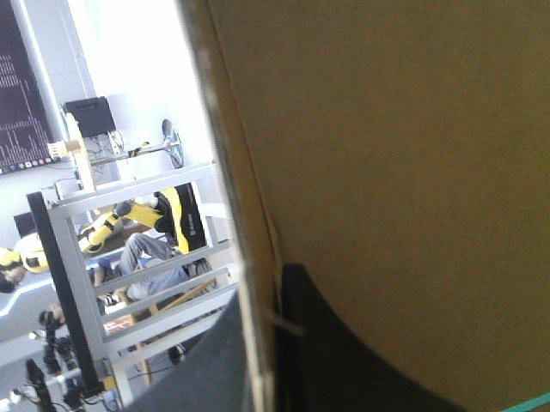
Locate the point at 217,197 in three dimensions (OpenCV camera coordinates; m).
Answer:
(-0.398, 0.096, 3.137)

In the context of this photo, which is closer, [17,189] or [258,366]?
[258,366]

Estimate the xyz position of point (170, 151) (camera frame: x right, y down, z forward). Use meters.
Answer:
(-0.870, -0.288, 3.662)

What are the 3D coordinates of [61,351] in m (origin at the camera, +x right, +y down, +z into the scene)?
(-1.177, 0.936, 2.405)

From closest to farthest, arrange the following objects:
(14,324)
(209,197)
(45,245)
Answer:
(45,245)
(209,197)
(14,324)

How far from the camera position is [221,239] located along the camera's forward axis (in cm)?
322.0

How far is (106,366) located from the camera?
5.915 feet

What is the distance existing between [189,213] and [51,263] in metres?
1.954

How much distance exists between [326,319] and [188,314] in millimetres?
1862

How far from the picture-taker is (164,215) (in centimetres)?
385.2

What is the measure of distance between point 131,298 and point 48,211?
1893 millimetres

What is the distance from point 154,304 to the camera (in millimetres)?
2659

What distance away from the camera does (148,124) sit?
4003 millimetres

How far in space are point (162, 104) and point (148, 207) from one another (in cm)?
92.5

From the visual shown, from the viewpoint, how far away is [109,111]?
478.7 centimetres

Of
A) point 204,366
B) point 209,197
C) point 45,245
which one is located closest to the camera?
point 204,366

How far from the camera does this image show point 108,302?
10.454 ft

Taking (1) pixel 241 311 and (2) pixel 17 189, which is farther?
(2) pixel 17 189

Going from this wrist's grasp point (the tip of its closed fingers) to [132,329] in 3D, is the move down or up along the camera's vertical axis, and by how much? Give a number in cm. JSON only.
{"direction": "down", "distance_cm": 56.1}

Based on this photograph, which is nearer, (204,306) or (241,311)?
(241,311)

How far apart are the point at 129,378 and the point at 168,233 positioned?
1.970 meters

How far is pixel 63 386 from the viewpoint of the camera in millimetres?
1931

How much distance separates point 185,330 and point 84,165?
1.784m

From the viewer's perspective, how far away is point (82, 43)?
4799 millimetres

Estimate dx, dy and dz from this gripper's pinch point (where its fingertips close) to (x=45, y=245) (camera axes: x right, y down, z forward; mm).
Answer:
(-824, 188, 1439)

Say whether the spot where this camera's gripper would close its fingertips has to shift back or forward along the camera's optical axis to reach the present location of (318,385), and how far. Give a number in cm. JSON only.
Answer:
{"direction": "back", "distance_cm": 5.6}

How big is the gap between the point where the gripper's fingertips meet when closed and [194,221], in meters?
3.437
